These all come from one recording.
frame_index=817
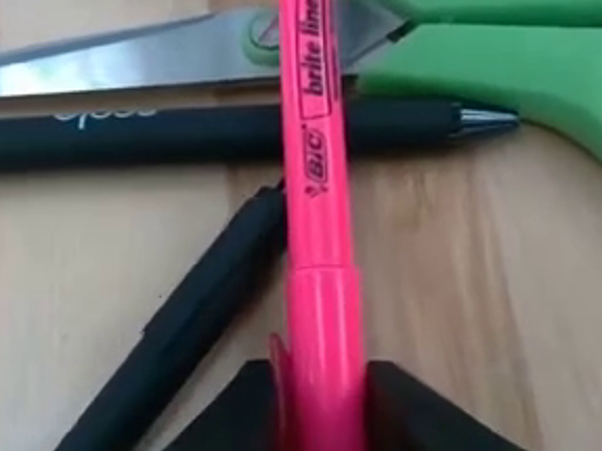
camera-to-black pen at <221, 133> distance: 12 centimeters
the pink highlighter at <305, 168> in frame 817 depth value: 11 centimeters
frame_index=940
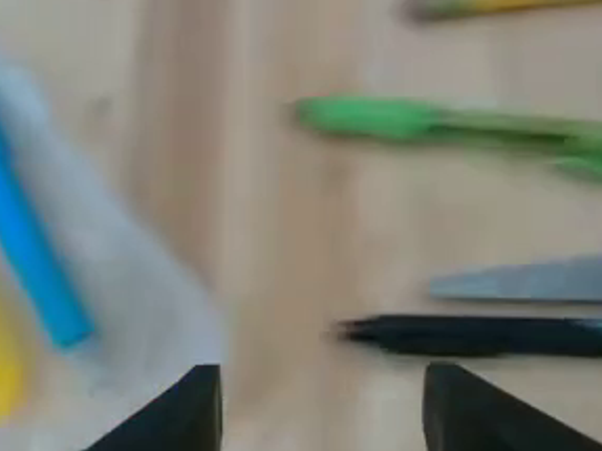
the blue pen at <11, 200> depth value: 22 centimeters
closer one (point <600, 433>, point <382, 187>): point <600, 433>
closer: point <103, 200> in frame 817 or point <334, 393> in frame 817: point <334, 393> in frame 817
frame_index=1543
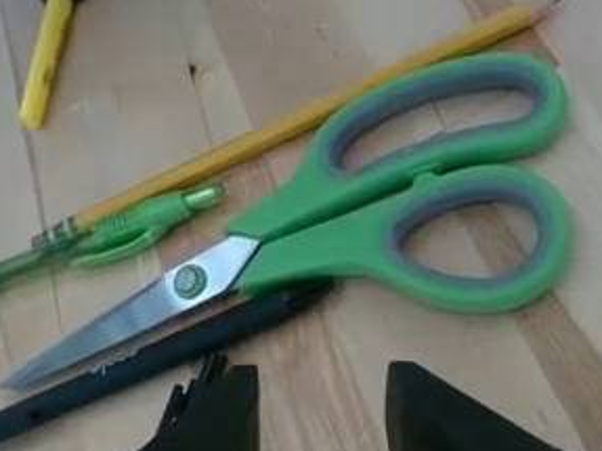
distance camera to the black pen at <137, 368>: 20 centimeters
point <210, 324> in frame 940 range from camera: 20 centimeters
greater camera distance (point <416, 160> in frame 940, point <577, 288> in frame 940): point <416, 160> in frame 940
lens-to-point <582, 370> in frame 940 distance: 18 centimeters
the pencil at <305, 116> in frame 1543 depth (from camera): 22 centimeters
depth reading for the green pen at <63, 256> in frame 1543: 23 centimeters
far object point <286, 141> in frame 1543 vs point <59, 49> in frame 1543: point <59, 49> in frame 1543
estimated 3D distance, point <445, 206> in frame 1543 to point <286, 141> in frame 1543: 6 centimeters
